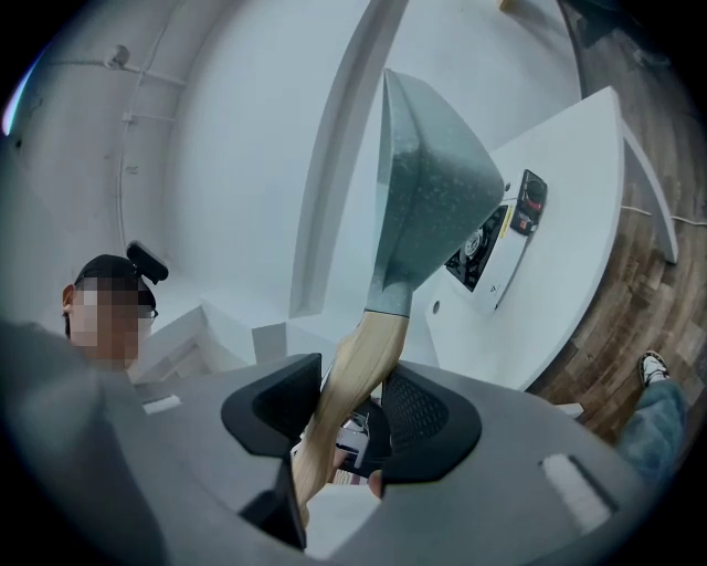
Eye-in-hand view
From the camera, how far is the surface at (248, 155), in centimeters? It's roughly 67.7cm from the lens.
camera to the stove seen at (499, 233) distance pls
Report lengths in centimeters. I'd estimate 28.7cm.
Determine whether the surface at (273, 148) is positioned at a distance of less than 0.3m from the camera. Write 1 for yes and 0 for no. 0
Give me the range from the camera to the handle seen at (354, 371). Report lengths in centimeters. Estimated at 8.7cm.
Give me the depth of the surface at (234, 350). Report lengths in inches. It's roughly 40.0in from the lens.
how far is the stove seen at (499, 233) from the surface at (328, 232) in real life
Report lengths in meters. Around 0.786m.
